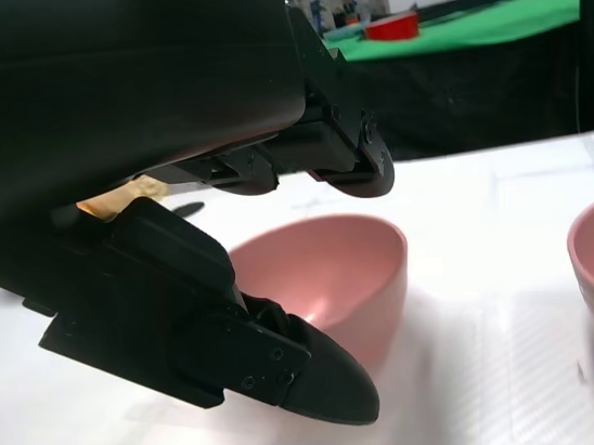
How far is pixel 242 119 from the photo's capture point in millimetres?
82

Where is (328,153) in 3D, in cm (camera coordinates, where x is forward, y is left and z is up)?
(12.7, -1.0, 2.0)

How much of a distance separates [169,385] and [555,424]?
0.504 feet

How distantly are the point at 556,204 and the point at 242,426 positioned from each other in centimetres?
27.1

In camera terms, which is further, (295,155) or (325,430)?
(325,430)

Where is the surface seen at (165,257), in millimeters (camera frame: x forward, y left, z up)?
(92, 28, -7)

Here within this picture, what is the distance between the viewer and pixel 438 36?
0.729 metres

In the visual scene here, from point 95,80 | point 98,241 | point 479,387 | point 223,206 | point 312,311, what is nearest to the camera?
point 95,80

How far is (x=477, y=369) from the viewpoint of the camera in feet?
0.655

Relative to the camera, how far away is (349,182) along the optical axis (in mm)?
146

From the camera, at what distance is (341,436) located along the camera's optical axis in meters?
0.187

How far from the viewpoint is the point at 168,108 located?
0.071 meters

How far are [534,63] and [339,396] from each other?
30.05 inches

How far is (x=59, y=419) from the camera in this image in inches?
9.97

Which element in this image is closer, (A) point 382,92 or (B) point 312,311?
(B) point 312,311

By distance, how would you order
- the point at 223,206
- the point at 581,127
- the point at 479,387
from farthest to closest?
the point at 581,127 > the point at 223,206 > the point at 479,387

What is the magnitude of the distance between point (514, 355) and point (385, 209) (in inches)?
8.52

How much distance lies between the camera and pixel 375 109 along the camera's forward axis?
2.623 feet

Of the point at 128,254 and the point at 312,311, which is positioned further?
the point at 312,311

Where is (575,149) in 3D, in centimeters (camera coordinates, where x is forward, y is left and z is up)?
(39.4, -26.3, 6.9)

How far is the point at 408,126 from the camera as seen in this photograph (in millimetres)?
798

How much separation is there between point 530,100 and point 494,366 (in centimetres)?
66.3
